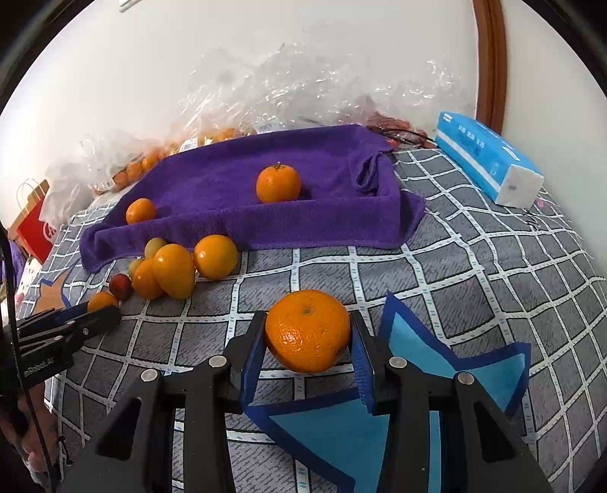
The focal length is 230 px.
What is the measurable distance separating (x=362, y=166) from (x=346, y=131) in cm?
12.2

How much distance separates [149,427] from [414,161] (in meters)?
0.338

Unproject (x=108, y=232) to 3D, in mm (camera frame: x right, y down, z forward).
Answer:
(-215, -28, 182)

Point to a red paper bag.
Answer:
[36, 224]

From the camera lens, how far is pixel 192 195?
0.877 feet

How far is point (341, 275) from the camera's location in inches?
6.22

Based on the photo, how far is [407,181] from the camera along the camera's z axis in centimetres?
23.8

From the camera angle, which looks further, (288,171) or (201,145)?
(201,145)

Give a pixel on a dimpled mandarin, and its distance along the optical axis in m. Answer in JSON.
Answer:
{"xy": [307, 330], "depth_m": 0.095}

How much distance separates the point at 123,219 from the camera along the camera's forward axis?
22.7 centimetres

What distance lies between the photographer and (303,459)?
7.6 centimetres

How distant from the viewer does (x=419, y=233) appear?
17.4 centimetres

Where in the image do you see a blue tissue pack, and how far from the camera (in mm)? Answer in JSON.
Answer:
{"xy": [489, 163], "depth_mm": 182}

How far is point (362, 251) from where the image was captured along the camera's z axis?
0.169 meters

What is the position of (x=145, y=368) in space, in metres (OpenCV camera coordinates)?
(-0.111, 0.075, 0.118)

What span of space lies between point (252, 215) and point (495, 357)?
0.622ft

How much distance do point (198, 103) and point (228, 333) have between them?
0.428m

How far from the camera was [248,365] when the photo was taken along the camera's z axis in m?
0.077

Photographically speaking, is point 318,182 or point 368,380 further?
point 318,182

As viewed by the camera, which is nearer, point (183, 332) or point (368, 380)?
point (368, 380)
